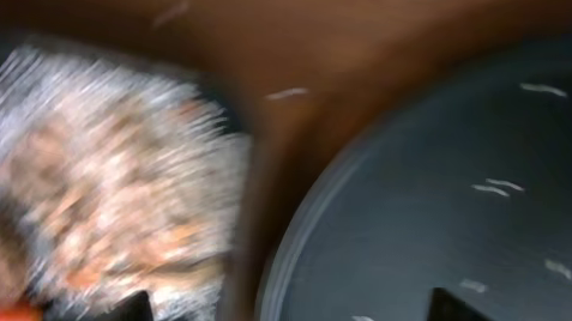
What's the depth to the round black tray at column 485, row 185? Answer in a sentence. The z-distance from the camera to the round black tray at column 485, row 185 is 22.3 cm.
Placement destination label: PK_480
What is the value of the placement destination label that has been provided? PK_480
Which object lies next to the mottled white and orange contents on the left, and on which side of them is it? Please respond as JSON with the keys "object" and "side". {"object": "dark round object", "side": "right"}
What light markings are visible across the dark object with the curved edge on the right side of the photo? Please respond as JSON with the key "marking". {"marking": "short pale streaks"}
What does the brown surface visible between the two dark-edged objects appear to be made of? Apparently wood
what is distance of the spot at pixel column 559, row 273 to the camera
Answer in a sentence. The distance from the camera to the spot at pixel column 559, row 273 is 23.3 cm.
